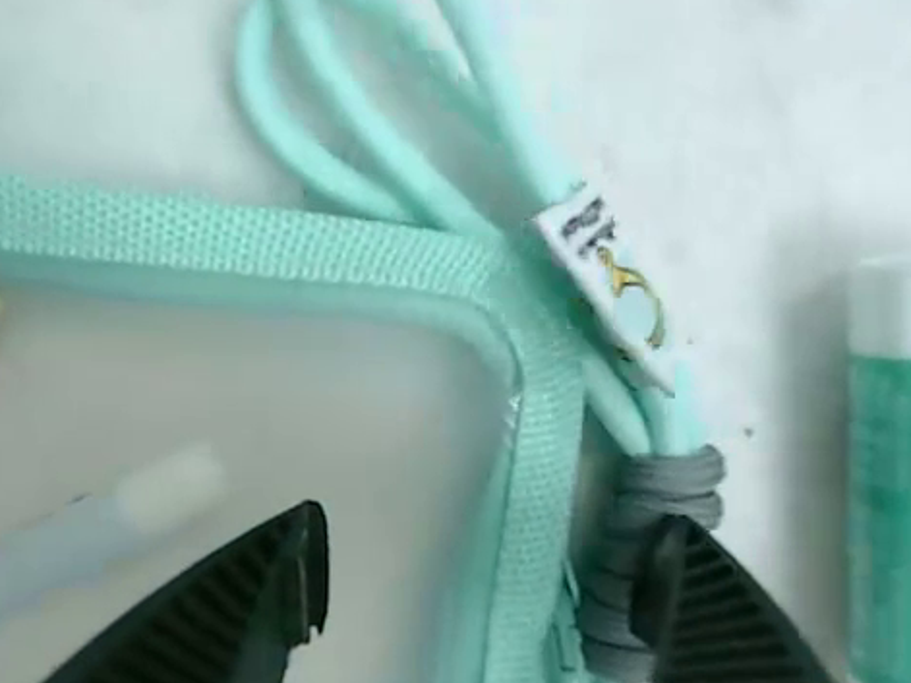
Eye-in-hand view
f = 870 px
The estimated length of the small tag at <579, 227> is 0.030 metres.
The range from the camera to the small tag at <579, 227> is 0.124 metres.
